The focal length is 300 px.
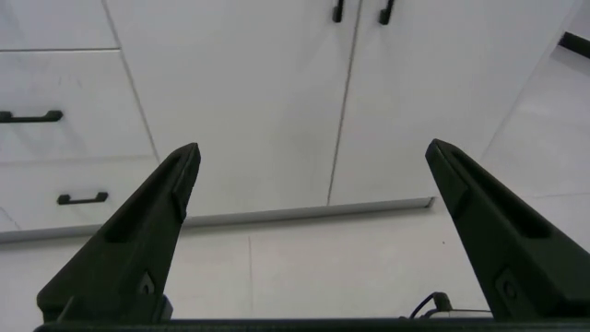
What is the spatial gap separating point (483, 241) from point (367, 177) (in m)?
0.666

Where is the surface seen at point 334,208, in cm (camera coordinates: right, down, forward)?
(11.8, 11.2, 89.4)

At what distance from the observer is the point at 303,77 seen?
559mm

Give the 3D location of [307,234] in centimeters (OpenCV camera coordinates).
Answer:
(3.7, 18.1, 85.7)

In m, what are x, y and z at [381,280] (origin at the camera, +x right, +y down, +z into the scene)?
(0.223, 0.283, 0.773)

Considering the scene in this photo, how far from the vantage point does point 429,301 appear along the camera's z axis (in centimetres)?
73.1

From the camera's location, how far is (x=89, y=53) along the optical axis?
48.9cm

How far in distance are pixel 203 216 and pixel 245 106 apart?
14.89 inches

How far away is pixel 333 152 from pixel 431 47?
0.283m

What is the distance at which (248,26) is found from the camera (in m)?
0.491

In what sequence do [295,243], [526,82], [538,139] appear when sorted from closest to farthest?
[526,82] → [295,243] → [538,139]

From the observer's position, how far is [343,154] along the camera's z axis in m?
0.691

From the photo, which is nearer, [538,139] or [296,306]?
[296,306]

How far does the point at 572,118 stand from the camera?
4.529ft

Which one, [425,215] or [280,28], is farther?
[425,215]

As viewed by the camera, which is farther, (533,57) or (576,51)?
(576,51)

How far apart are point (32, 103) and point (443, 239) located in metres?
1.009

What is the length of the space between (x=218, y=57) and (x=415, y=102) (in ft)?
1.310

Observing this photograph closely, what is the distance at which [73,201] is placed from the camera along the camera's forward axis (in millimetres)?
674

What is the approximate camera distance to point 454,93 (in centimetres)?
62.0

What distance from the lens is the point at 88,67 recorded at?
503 millimetres

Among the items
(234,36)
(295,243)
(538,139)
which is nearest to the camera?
(234,36)

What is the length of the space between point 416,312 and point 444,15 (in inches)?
24.88
